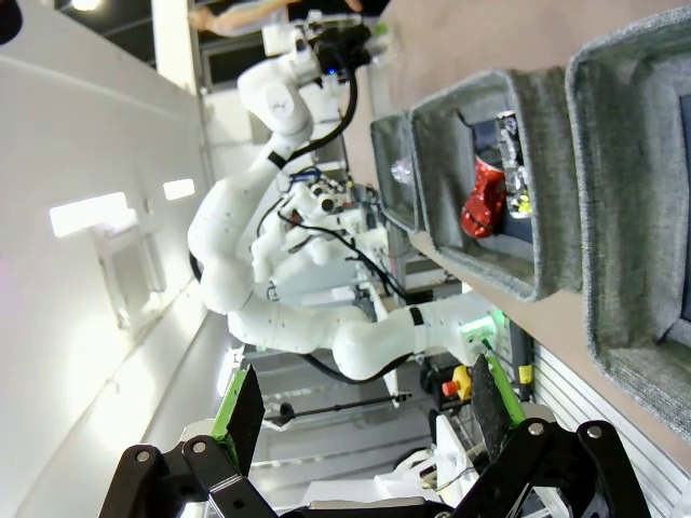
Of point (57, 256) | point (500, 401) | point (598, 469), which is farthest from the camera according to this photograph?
point (57, 256)

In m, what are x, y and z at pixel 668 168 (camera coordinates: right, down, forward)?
(0.230, -0.070, 0.204)

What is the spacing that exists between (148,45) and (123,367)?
4.541 m

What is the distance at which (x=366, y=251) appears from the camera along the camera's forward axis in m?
2.206

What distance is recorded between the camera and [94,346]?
79.57 inches

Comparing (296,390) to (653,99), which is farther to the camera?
(296,390)

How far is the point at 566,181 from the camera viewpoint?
0.301 metres

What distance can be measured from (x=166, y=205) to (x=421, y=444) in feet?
11.185

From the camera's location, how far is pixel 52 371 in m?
1.584

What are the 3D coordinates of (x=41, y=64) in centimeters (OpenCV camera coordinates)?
(-185.3, -125.0, 165.3)

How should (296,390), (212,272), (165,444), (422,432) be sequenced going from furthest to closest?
1. (296,390)
2. (422,432)
3. (165,444)
4. (212,272)

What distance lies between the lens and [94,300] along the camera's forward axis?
212.3 cm

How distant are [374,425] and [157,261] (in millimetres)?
2605

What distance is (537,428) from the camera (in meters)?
0.094

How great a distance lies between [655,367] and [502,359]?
0.671 meters

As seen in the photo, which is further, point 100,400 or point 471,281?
point 100,400

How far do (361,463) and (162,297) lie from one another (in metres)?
2.377

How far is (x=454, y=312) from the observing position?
912mm

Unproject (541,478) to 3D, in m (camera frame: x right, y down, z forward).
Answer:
(0.054, 0.058, 0.088)

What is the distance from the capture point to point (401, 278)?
2087 millimetres

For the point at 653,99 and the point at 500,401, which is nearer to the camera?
the point at 500,401

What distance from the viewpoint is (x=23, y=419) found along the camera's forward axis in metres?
1.274

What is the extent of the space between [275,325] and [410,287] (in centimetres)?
135.5
